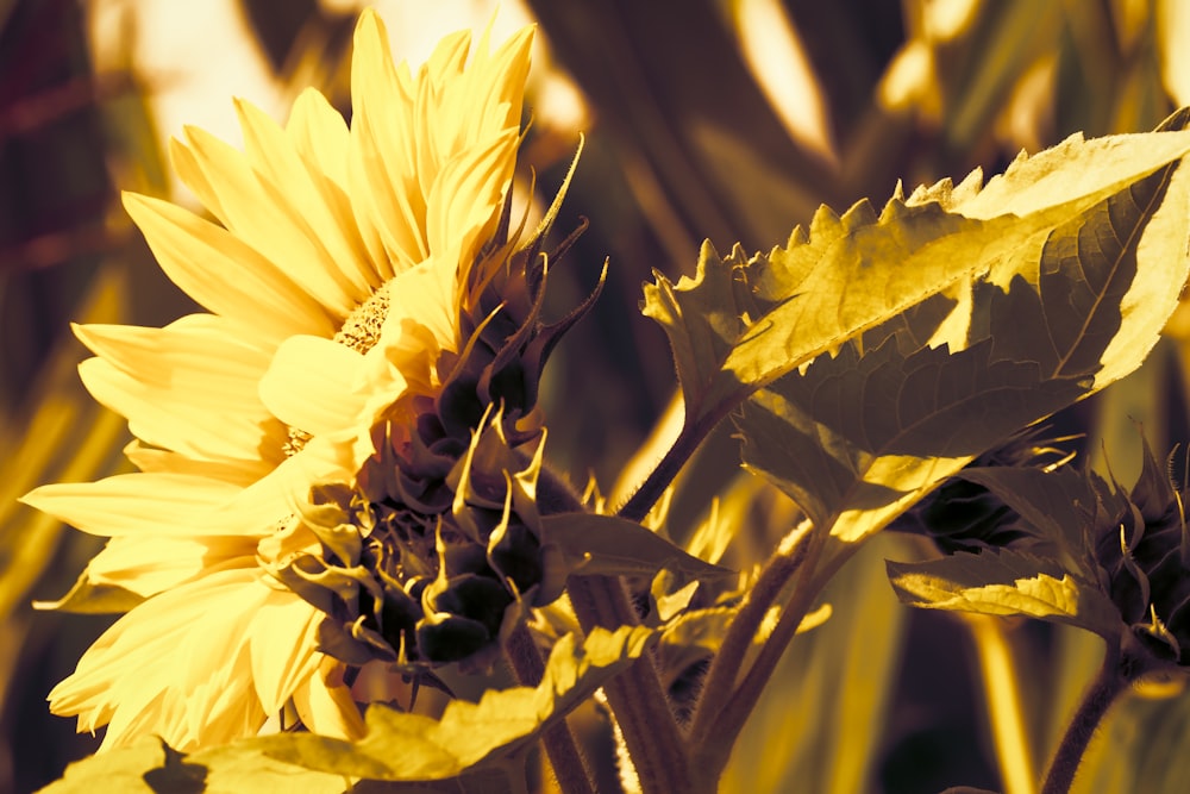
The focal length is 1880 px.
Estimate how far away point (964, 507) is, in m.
0.410
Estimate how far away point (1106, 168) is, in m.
0.343
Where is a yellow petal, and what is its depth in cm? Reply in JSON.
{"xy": [384, 149], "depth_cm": 39.8}
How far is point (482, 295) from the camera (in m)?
0.377
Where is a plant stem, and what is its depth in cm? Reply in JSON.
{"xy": [771, 651], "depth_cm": 36.8}
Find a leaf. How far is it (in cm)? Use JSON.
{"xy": [467, 719], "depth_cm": 32.1}
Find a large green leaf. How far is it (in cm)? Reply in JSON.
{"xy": [1007, 589], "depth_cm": 35.1}
